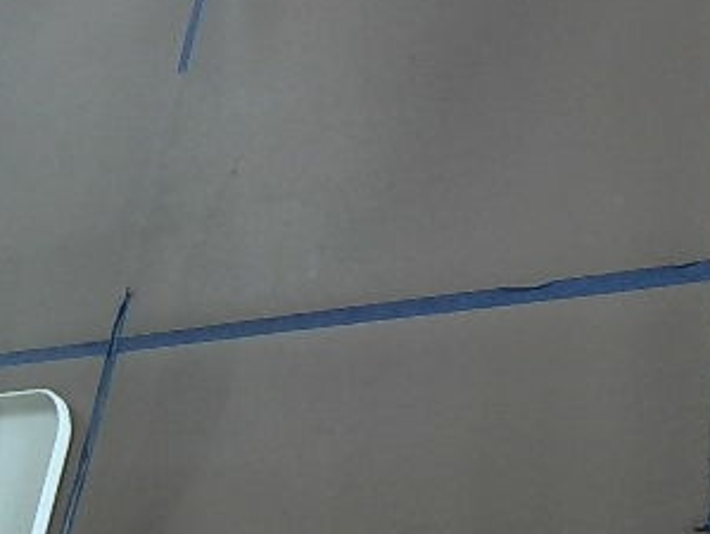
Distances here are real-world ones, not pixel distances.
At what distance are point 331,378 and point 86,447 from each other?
0.19 metres

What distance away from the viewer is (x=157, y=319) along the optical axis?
0.69 metres

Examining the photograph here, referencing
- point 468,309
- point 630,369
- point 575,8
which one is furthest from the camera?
point 575,8

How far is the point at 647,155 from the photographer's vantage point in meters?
0.51

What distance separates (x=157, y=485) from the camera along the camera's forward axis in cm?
62.8

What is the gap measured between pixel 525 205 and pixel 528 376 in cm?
9.2

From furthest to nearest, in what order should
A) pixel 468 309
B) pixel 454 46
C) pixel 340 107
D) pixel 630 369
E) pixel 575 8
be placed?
pixel 340 107 > pixel 454 46 > pixel 575 8 > pixel 468 309 > pixel 630 369

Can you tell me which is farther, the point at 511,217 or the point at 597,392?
the point at 511,217

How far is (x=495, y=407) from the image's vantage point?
0.51m

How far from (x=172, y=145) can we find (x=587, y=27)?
1.025 ft

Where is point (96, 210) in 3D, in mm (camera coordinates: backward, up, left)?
(-784, 40, 182)

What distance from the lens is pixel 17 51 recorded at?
3.138ft

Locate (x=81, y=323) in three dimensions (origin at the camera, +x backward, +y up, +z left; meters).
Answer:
(-0.740, -0.038, 0.182)

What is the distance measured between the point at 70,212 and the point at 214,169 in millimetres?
145

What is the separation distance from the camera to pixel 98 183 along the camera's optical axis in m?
0.80

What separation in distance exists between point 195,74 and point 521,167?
30.3 cm

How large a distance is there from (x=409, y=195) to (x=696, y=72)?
164 millimetres

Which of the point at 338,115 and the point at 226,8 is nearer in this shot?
the point at 338,115

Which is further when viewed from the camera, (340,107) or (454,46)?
(340,107)

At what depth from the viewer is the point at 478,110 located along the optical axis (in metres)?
0.59

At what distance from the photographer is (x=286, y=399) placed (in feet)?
1.95

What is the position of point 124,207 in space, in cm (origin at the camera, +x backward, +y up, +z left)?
(-76.3, 4.0, 15.8)

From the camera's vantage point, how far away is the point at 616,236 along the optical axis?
50.5cm
